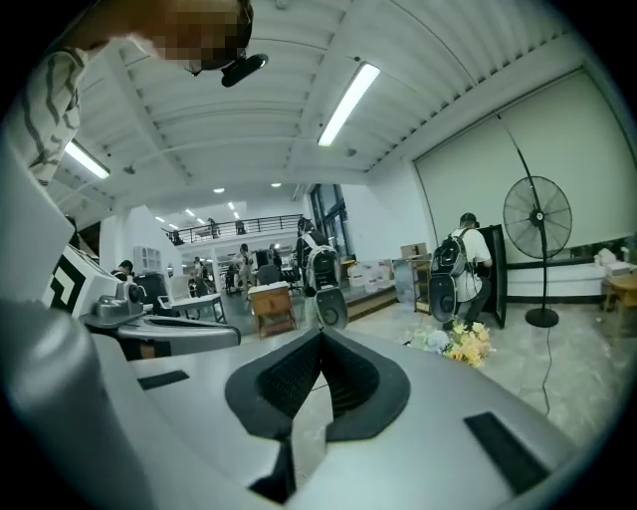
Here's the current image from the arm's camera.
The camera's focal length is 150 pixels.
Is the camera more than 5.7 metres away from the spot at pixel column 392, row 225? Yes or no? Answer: no
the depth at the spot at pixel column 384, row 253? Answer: roughly 3.34 metres
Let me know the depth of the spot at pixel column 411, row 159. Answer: roughly 2.29 metres
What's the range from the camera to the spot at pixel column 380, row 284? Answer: roughly 2.90 metres
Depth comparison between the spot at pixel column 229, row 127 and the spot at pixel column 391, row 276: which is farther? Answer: the spot at pixel column 391, row 276
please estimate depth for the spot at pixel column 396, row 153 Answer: roughly 2.38 metres
